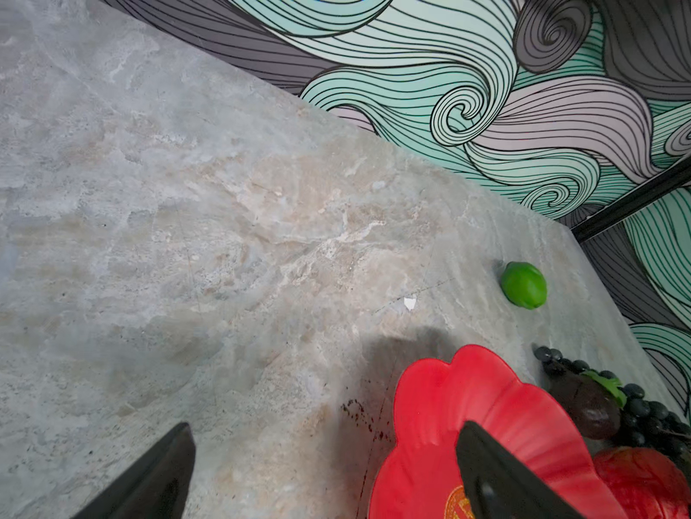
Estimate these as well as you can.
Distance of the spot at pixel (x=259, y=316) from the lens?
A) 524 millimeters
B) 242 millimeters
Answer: B
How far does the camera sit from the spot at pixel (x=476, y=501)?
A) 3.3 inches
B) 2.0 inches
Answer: A
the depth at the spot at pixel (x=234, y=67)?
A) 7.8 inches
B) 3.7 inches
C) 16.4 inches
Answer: C
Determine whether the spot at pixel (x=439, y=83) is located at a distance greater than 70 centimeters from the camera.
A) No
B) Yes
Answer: A
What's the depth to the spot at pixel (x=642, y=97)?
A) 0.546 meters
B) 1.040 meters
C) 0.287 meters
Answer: A
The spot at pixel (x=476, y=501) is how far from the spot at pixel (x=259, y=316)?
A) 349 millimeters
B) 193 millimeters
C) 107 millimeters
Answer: B
